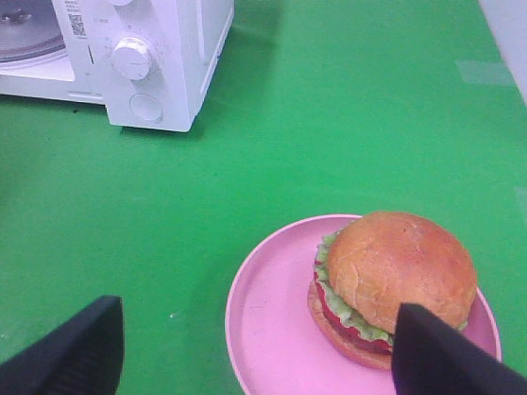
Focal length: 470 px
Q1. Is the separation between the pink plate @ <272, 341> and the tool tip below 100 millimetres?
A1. No.

